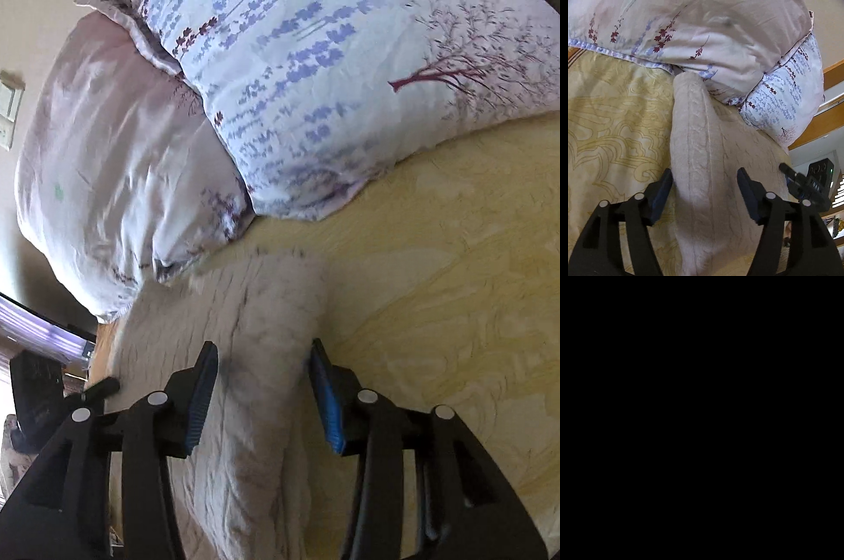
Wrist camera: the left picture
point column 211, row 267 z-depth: 28.3 cm.
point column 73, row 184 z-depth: 23.5 cm.
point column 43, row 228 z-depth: 27.7 cm.
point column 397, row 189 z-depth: 16.7 cm.
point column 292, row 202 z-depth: 20.6 cm.
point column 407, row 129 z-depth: 13.3 cm.
